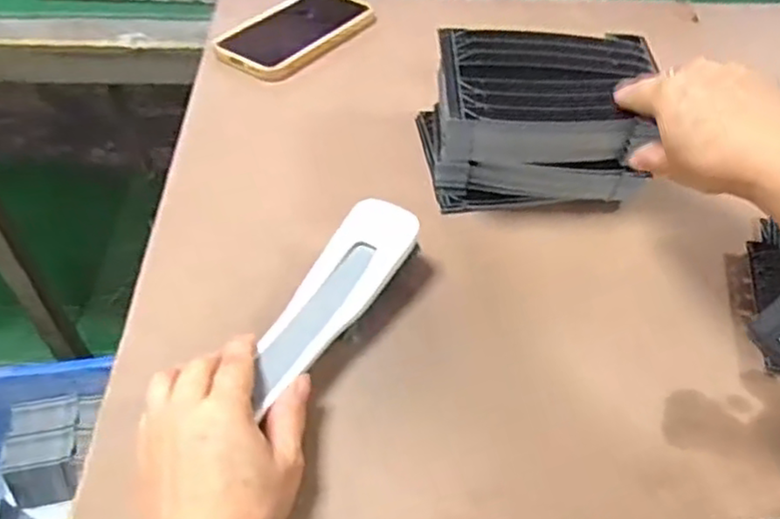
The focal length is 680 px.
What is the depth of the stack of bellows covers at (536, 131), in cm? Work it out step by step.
Opposite edges: (416, 125), (655, 127)
Real size ≈ 18.8 cm
Apparent size = sqrt((655 - 416)^2 + (127 - 125)^2) = 239 px
Depth = focal length * real size / apparent size = 680 * 18.8 / 239 = 53.5 cm
